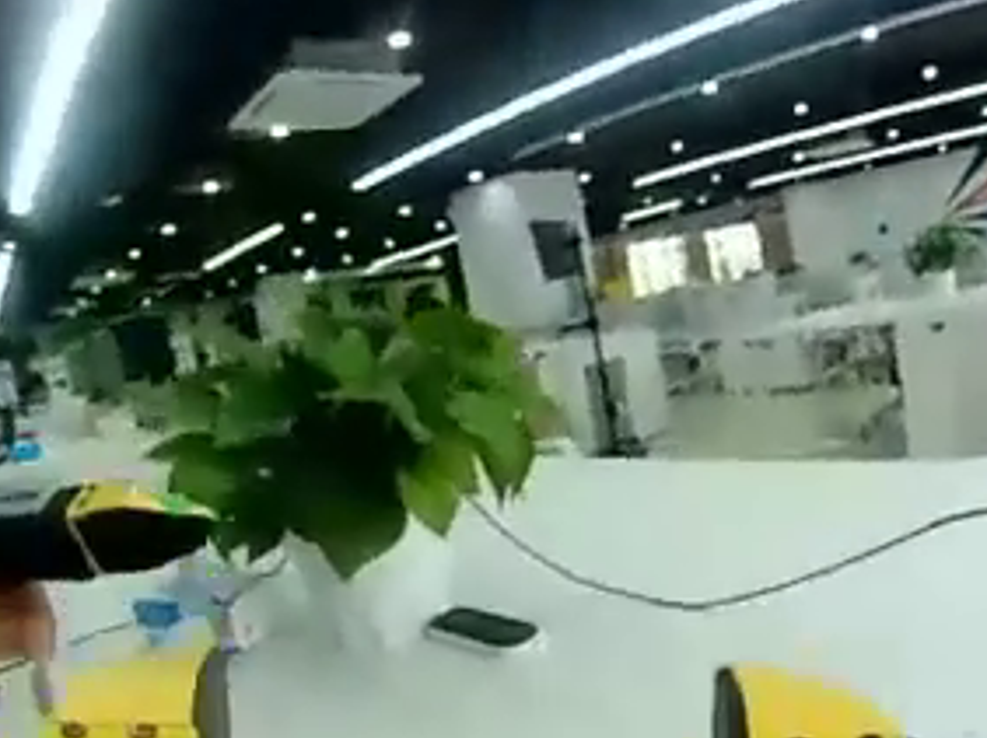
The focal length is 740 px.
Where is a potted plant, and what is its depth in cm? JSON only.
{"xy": [337, 438], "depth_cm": 57.4}
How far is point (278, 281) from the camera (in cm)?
563.3
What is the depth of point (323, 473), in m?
0.57
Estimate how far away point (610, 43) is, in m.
4.13
